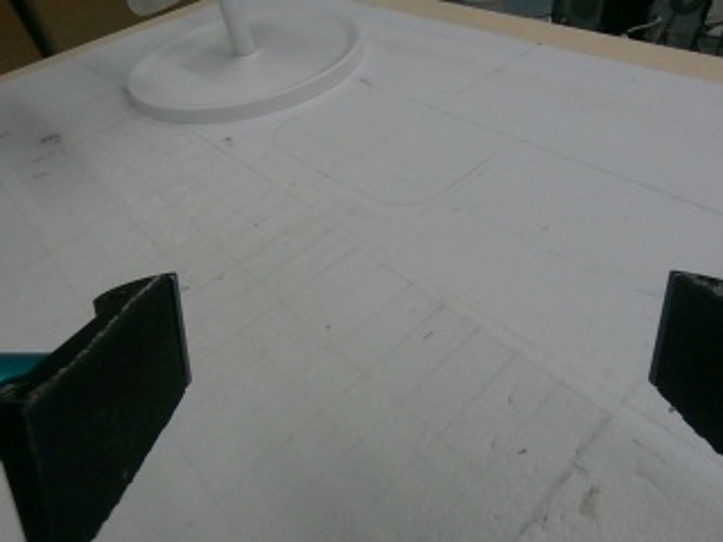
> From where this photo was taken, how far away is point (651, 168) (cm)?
26.8
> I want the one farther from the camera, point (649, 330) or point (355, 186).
point (355, 186)
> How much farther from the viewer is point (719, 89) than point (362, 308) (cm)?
9.1
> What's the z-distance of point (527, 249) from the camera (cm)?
23.6
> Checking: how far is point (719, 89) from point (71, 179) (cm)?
44.0
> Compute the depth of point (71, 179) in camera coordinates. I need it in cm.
34.2
